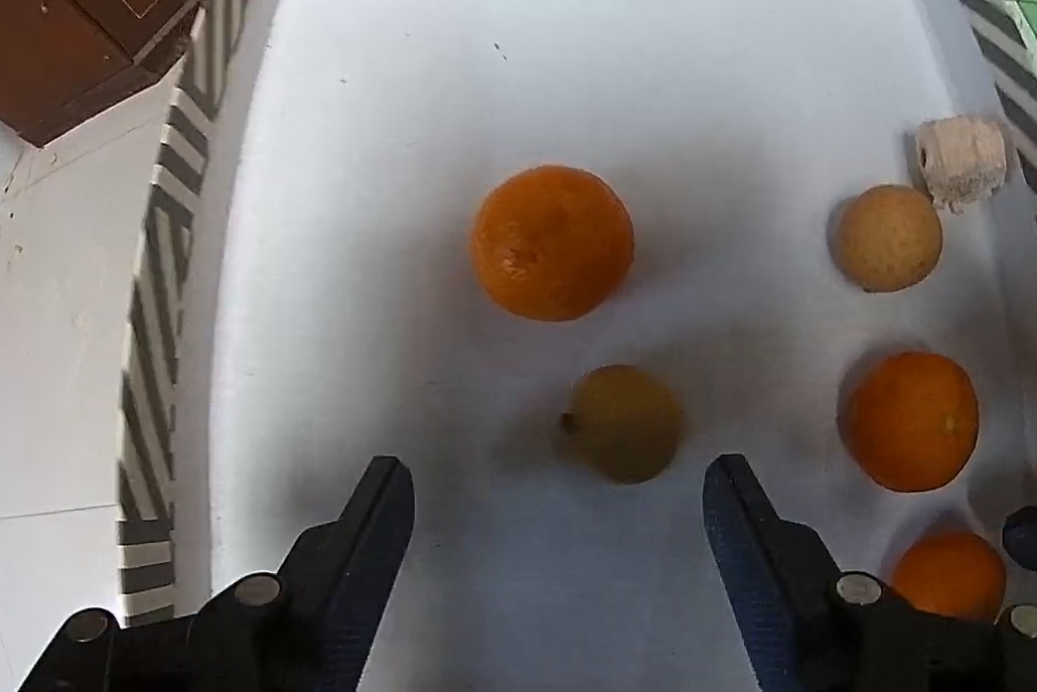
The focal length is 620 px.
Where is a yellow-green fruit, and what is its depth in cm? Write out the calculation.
Position in the image: (624, 422)
Opposite edges: (570, 397), (678, 451)
Apparent span = sqrt((678 - 570)**2 + (451 - 397)**2) = 121 px
Physical span ~ 2.6 cm
Distance from the camera = focal length * physical span / apparent span = 620 * 2.6 / 121 = 13.3 cm
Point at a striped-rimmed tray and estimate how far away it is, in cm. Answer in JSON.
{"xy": [188, 210], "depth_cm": 12.6}
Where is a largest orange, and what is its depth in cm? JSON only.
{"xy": [551, 242], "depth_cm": 11.8}
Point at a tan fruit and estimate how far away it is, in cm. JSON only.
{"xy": [886, 237], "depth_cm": 12.7}
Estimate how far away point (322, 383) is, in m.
0.138
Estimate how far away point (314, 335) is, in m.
0.141
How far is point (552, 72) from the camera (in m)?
0.160
